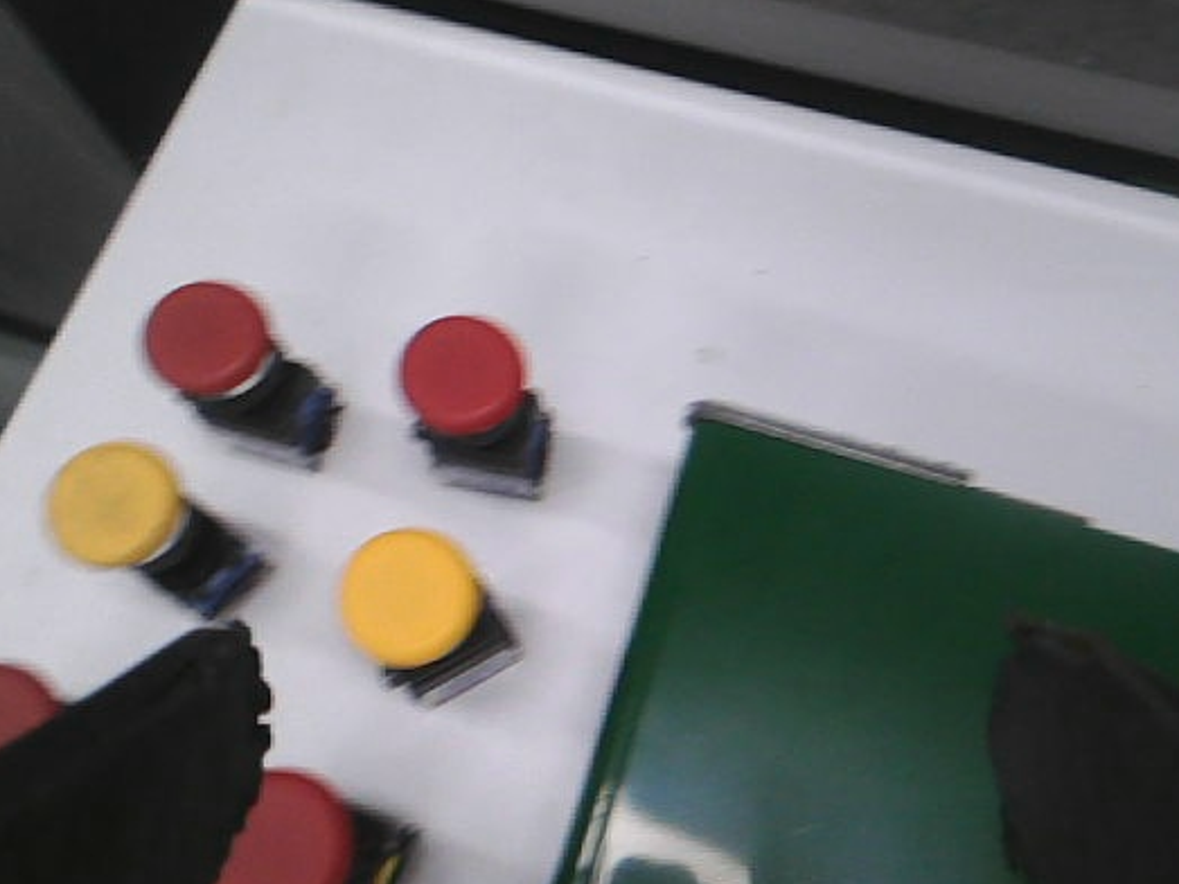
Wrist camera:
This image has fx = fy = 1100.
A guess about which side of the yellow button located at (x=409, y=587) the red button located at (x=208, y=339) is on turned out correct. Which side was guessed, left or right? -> left
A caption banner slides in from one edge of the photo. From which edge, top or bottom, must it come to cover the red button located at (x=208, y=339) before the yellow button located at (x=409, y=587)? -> top
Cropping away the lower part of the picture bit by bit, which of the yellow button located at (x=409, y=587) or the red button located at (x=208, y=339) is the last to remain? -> the red button
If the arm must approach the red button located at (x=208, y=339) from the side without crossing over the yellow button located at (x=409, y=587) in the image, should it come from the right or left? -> left
